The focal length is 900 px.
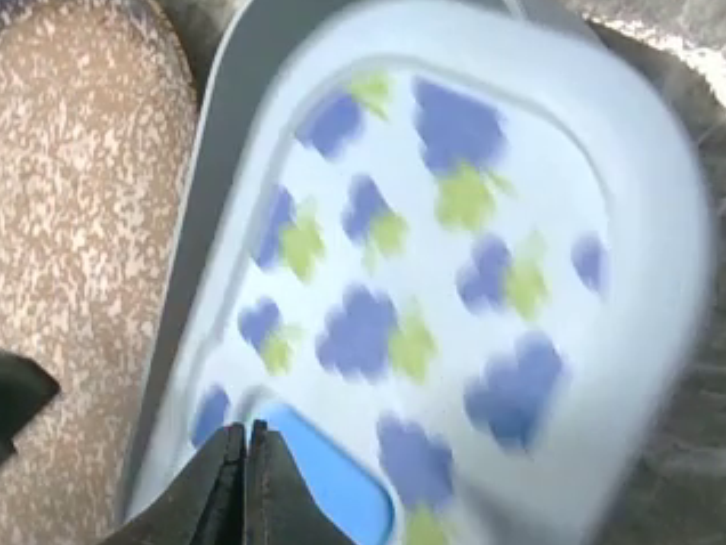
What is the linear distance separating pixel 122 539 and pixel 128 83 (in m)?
0.259

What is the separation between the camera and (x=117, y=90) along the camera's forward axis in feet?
1.086

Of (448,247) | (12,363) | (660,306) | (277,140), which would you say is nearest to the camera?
(660,306)

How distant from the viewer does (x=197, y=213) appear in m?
0.240

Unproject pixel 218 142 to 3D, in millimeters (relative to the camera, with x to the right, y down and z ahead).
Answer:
(-39, -34, 238)

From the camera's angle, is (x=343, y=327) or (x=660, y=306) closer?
(x=660, y=306)

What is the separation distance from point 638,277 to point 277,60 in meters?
0.129

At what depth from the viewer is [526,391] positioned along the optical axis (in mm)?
150

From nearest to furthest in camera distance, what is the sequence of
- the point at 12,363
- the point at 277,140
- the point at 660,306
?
the point at 660,306, the point at 277,140, the point at 12,363

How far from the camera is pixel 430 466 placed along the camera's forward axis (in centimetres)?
16.2

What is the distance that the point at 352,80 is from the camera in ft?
0.586

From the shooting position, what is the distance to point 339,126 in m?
0.181

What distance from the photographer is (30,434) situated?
0.364m

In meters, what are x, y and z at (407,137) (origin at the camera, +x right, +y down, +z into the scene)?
(0.008, -0.025, 0.169)

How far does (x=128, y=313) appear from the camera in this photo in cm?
31.6

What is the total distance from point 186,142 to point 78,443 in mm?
127

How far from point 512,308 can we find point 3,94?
0.325 metres

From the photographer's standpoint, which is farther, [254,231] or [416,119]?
[254,231]

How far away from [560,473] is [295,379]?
62 millimetres

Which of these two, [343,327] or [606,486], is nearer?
[606,486]

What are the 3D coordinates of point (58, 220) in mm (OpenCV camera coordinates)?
(-124, -22, 358)

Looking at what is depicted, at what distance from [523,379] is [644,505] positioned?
2.43 inches

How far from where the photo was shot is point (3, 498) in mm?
376
